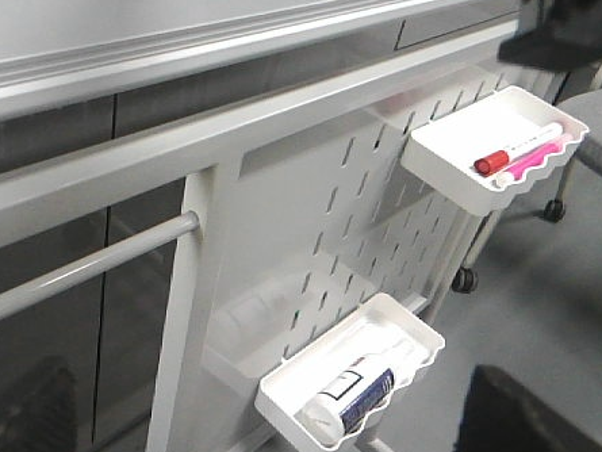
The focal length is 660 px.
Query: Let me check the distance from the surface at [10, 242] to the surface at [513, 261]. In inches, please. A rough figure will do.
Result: Measured in 3D, the distance from the surface at [10, 242] to the surface at [513, 261] is 64 inches.
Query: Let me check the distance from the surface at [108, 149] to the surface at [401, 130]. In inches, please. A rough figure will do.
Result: Measured in 3D, the distance from the surface at [108, 149] to the surface at [401, 130] is 12 inches.
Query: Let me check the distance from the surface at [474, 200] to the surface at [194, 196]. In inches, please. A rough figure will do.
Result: Measured in 3D, the distance from the surface at [474, 200] to the surface at [194, 196] is 10 inches.
